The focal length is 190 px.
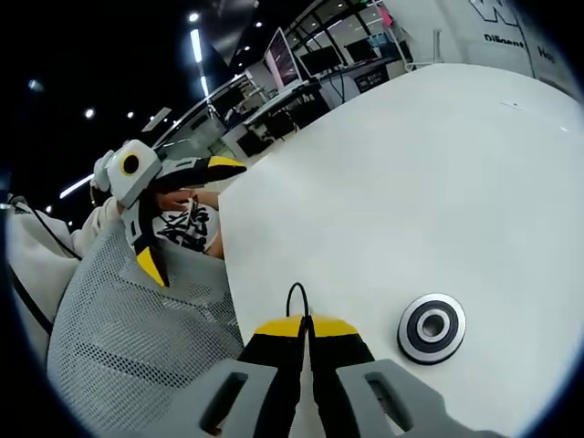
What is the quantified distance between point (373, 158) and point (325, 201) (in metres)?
0.095

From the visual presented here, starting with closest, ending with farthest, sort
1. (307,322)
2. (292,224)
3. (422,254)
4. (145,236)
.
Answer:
1. (307,322)
2. (422,254)
3. (145,236)
4. (292,224)

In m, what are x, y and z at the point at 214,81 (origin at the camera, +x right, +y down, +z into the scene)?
(-2.268, -3.802, 3.725)

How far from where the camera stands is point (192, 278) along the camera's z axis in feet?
0.708

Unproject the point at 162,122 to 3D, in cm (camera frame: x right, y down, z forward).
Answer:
(-382.3, -284.1, 381.4)

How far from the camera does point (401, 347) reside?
84mm

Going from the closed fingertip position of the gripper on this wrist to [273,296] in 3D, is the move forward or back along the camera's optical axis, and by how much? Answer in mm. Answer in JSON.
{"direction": "forward", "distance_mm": 52}

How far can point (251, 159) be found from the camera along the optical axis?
11.922 ft

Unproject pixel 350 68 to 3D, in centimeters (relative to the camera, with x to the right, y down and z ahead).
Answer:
(53.8, -166.4, 151.8)

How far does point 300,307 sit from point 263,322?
4.1 cm

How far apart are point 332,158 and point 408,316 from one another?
263mm

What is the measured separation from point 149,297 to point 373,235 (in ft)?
0.780

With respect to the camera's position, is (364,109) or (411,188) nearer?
(411,188)

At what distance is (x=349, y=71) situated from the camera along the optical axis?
4.792ft

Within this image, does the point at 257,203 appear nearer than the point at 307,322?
No

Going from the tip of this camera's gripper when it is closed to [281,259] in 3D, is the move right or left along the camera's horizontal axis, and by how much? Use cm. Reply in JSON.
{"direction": "left", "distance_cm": 2.4}

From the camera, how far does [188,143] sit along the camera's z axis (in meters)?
4.430

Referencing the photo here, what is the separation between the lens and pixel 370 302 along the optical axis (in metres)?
0.127

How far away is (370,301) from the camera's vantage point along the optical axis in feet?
0.419

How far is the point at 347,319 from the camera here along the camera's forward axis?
127mm

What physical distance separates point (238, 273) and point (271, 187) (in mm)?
174

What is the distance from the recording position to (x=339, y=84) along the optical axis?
1.630 m

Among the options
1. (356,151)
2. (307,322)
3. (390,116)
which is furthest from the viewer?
(390,116)

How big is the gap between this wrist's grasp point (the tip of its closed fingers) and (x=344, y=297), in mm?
35

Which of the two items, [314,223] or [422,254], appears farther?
[314,223]

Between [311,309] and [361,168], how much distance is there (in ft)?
0.613

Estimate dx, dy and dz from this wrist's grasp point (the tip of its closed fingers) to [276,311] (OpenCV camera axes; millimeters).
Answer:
(-25, 17, 38)
